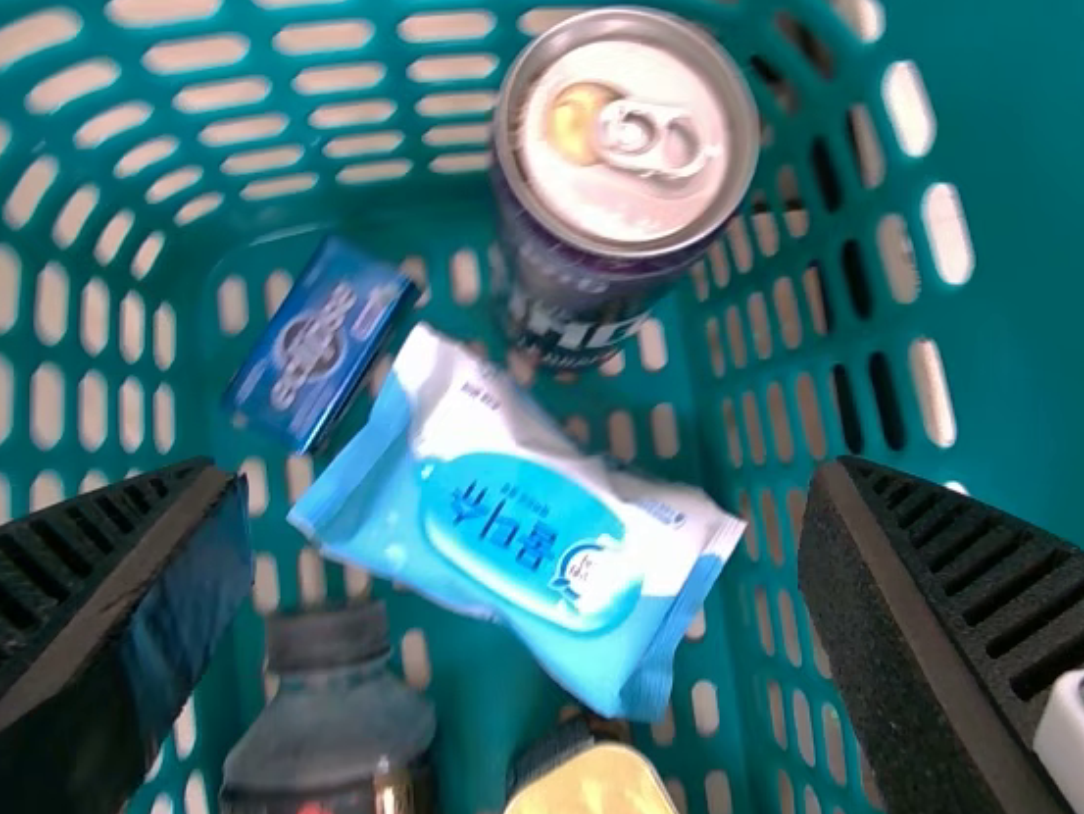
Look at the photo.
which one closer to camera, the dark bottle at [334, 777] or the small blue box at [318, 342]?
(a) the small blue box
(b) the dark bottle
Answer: (b) the dark bottle
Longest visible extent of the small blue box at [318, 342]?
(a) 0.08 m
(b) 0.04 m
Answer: (a) 0.08 m
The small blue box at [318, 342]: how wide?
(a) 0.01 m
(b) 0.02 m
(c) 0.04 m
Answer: (c) 0.04 m
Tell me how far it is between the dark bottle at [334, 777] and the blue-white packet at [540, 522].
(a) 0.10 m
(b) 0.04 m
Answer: (a) 0.10 m
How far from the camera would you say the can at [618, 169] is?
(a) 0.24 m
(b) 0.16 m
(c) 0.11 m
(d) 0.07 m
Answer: (b) 0.16 m
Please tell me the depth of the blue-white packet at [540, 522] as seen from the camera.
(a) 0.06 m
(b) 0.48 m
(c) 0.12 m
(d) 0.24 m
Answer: (d) 0.24 m
